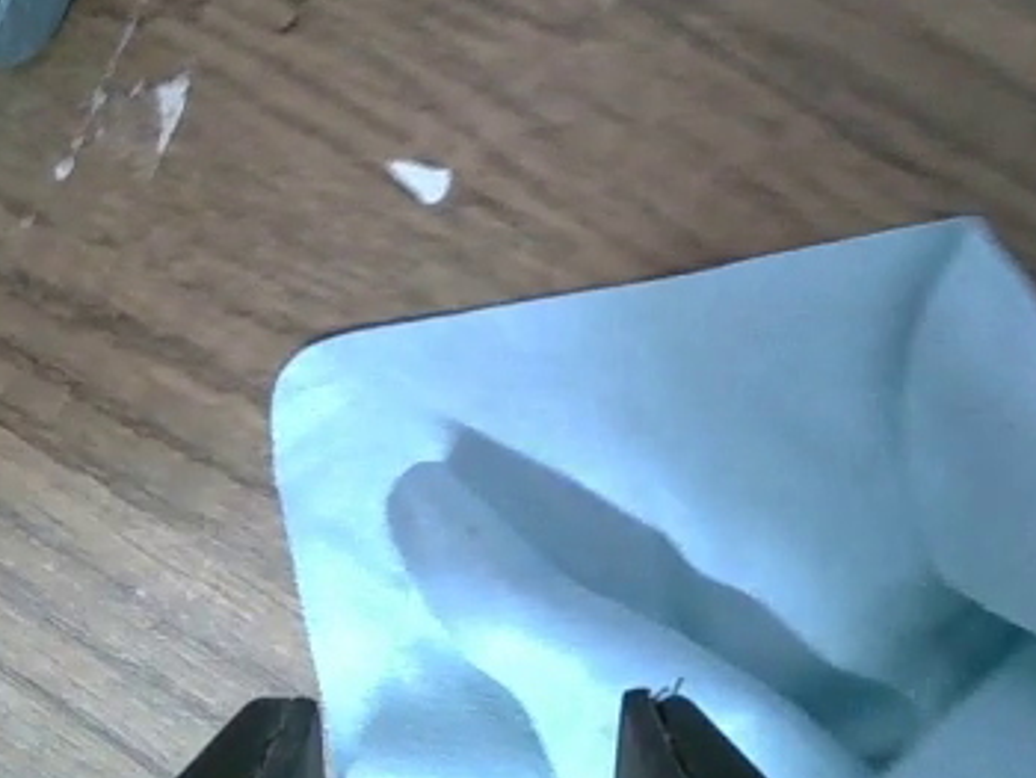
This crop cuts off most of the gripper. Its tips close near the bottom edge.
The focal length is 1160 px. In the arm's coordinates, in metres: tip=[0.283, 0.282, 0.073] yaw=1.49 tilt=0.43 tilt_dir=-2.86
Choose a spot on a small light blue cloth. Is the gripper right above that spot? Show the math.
Small light blue cloth: pixel (824, 492)
Spot straight below the gripper: (523, 621)
Offset right in the image ≈ 0.037 m
Offset up in the image ≈ 0.014 m
Image right, in the arm's axes = (cos(yaw), sin(yaw)) = (cos(1.49), sin(1.49)) = (0.081, 0.997)
Image up, in the arm's axes = (-sin(yaw), cos(yaw)) = (-0.997, 0.081)
Move = offset right × image right + offset up × image up = 0.037 × (0.081, 0.997) + 0.014 × (-0.997, 0.081) = (-0.011, 0.038) m
New position = tip + move = (0.283, 0.282) + (-0.011, 0.038) = (0.272, 0.320) m
Length of the move = √((-0.011)² + 0.038²) = 0.040 m
Lined up (within 0.02 m)? 0.040 ≥ 0.02, so no
